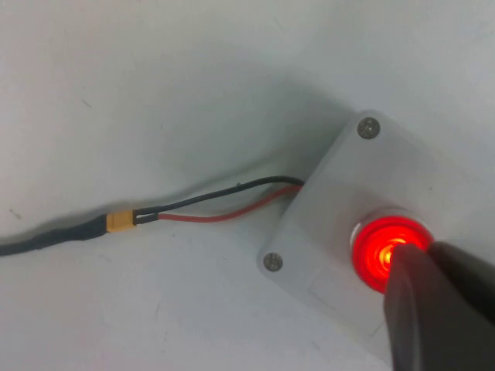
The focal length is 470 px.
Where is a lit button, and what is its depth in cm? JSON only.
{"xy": [384, 246], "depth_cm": 14.7}
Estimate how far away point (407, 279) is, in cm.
8.2
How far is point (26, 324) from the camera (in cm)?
27.6
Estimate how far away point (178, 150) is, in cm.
24.4
